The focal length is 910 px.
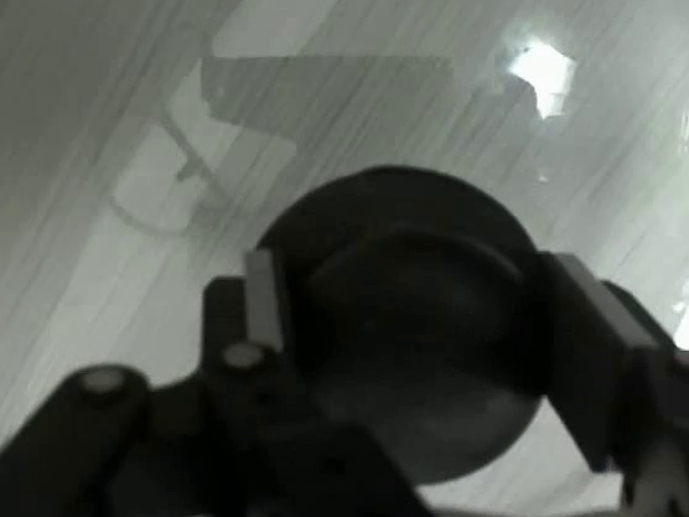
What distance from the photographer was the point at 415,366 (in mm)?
160

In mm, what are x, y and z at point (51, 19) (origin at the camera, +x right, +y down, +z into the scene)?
(-80, -66, 240)

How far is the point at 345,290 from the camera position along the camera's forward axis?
158mm

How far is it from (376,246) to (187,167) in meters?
0.108

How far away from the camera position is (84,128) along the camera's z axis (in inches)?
9.81

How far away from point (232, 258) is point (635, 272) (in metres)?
0.113

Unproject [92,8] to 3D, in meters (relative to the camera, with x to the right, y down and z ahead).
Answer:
(-0.069, -0.068, 0.239)

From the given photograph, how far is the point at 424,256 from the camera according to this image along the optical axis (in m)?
0.160

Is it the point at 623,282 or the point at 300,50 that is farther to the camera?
the point at 623,282

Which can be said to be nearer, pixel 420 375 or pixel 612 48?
pixel 420 375

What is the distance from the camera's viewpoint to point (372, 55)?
243mm

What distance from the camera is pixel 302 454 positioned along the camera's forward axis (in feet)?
0.332

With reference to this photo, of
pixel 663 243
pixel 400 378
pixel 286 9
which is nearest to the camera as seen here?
pixel 400 378

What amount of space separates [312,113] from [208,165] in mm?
33

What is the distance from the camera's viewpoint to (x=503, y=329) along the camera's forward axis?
16.0 centimetres

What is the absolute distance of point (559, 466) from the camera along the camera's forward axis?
0.283 metres

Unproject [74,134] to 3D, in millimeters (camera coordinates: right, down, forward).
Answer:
(-76, -35, 249)

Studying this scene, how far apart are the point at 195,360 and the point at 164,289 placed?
24 mm

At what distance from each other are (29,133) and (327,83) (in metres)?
0.086

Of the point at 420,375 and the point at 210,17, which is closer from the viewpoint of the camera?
the point at 420,375

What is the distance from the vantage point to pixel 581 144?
254 millimetres

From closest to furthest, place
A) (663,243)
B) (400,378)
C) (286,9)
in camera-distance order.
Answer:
(400,378) → (286,9) → (663,243)

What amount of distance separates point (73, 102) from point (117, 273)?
5.1cm
